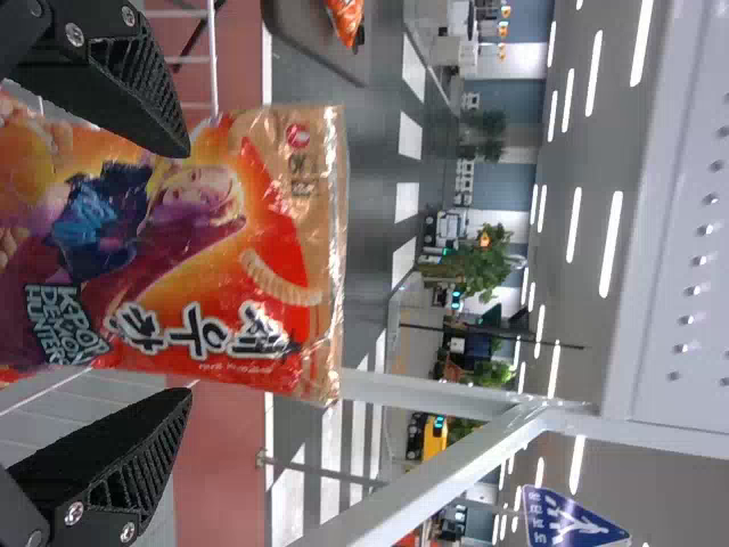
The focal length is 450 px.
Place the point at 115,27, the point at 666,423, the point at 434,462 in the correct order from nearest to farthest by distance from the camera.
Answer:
1. the point at 115,27
2. the point at 434,462
3. the point at 666,423

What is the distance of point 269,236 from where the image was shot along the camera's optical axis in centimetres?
22.7

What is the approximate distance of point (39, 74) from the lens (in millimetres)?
110

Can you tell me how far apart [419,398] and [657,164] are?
18.4cm

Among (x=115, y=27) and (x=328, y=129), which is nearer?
(x=115, y=27)

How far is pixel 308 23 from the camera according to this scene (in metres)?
1.063

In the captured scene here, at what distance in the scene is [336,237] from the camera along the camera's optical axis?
24.8 cm

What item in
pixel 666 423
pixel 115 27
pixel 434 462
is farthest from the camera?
pixel 666 423

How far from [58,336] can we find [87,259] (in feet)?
0.152

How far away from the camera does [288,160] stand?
0.240 metres

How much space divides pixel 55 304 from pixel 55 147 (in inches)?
3.16

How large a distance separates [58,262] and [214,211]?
77mm

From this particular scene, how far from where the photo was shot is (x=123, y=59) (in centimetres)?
11.9

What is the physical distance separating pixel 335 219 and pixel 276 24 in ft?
2.881

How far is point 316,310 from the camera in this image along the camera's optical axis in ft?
0.784

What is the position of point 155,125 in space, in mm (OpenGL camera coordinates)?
(-66, 45, -138)

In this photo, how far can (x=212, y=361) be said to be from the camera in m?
0.232

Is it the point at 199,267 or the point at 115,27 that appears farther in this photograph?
the point at 199,267

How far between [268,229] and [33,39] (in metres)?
0.138

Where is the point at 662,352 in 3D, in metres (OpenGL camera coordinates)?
(0.162, -0.045, -0.246)

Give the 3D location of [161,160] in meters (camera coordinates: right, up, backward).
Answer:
(-0.107, 0.057, -0.230)

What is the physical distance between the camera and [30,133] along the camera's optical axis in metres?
0.226

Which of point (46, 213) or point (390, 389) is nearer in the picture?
point (46, 213)
